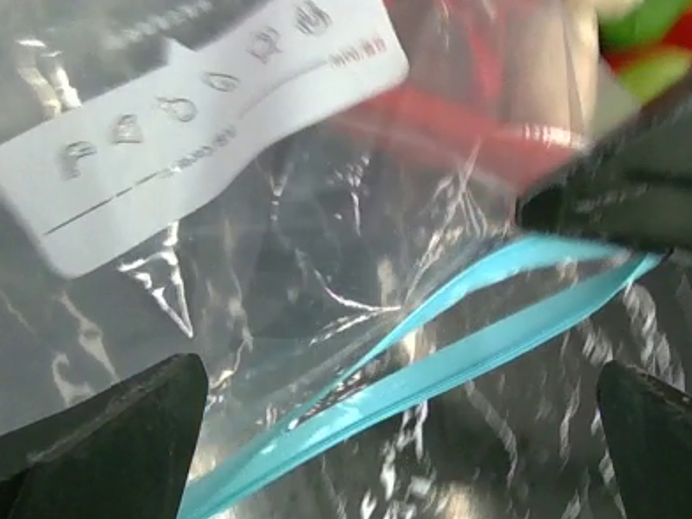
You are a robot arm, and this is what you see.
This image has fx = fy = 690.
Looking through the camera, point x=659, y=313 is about 46.7 cm away.
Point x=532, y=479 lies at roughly 39.8 cm from the camera.
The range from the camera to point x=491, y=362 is 22.5 cm.
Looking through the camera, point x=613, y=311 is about 44.9 cm away.
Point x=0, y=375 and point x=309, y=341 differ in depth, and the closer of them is point x=0, y=375.
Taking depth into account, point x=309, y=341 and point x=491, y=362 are 13.8 cm apart.
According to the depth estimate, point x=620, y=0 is 38.1 cm from the camera.
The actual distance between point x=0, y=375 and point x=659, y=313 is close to 40.2 cm.
